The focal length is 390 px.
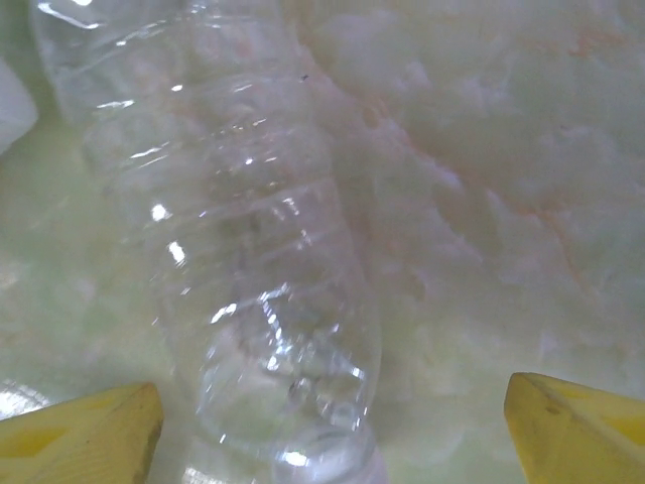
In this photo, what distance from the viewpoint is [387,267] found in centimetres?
13.4

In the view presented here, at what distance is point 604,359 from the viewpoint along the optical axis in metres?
0.13

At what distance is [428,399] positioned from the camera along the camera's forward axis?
135 mm

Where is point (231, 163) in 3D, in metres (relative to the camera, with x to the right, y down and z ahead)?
(-0.032, -0.027, 0.133)

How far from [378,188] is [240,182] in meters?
0.05

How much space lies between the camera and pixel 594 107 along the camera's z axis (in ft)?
0.43

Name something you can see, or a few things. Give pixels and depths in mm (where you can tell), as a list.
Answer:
- clear bottle [251, 253]
- worktop [484, 202]: 133 mm

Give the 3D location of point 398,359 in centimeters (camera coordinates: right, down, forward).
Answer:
(2.5, 4.0, 13.4)

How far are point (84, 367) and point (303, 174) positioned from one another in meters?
0.10

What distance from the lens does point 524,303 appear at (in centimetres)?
13.3

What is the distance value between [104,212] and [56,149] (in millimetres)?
27

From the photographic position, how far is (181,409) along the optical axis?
0.14 metres

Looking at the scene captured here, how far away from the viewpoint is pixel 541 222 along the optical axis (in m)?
0.13

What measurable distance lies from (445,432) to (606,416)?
0.248 ft

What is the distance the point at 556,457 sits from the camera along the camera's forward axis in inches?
2.91
